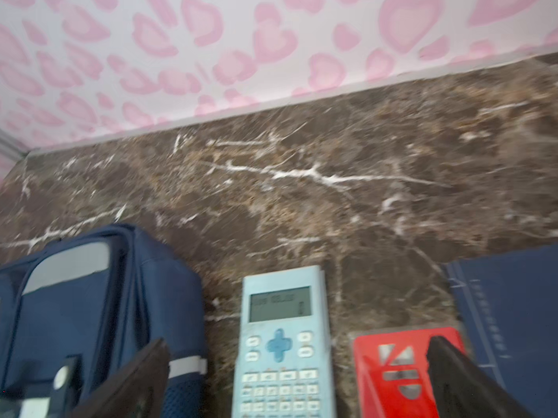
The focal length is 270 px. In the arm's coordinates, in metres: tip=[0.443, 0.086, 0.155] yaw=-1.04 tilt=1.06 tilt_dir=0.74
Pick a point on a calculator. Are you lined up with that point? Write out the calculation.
Calculator: at (280, 338)
Going straight down, the gripper lands at: (355, 346)
Error right in the image ≈ -0.060 m
Error up in the image ≈ 0.006 m
Image right, in the arm's axes = (cos(yaw), sin(yaw)) = (cos(-1.04), sin(-1.04)) = (0.506, -0.862)
Image up, in the arm's axes = (-sin(yaw), cos(yaw)) = (0.862, 0.506)
Move = error right · image right + error up · image up = -0.060 · (0.506, -0.862) + 0.006 · (0.862, 0.506) = (-0.025, 0.055) m
Target = tip + move = (0.443, 0.086) + (-0.025, 0.055) = (0.418, 0.141) m
Distance to move = √((-0.025)² + 0.055²) = 0.060 m
Lined up (within 0.02 m)? 0.060 ≥ 0.02, so no
